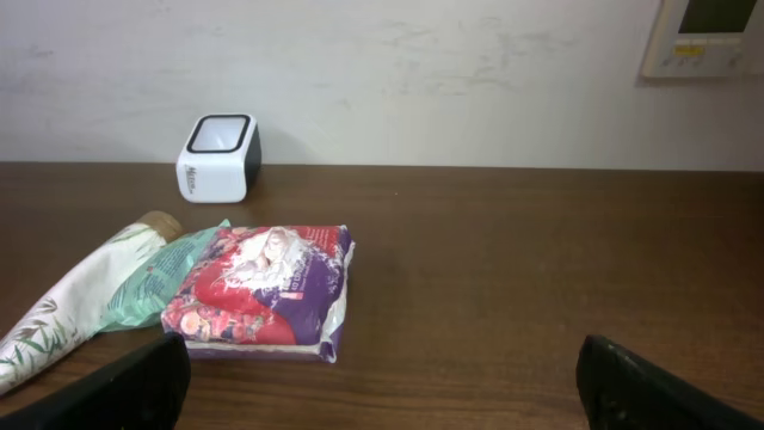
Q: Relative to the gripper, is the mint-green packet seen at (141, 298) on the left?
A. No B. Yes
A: B.
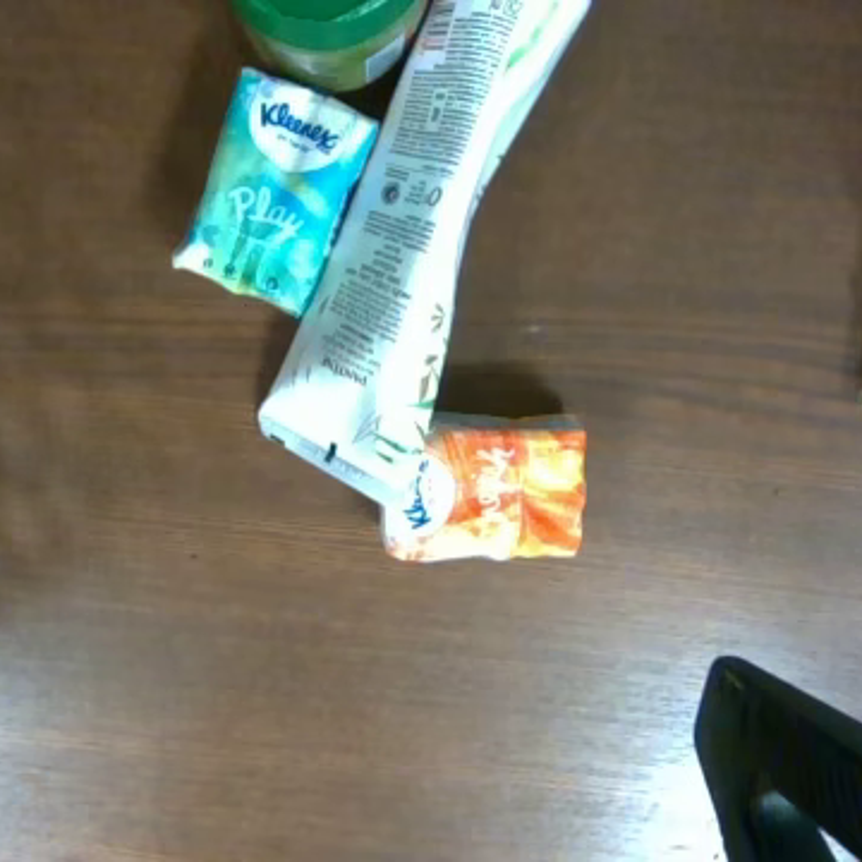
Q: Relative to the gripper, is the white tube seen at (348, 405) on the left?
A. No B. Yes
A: A.
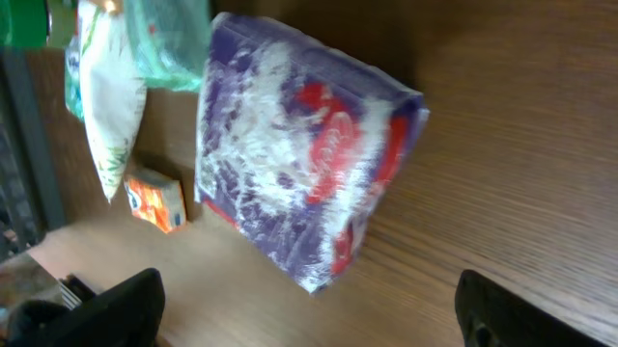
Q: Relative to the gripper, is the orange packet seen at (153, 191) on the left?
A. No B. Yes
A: B.
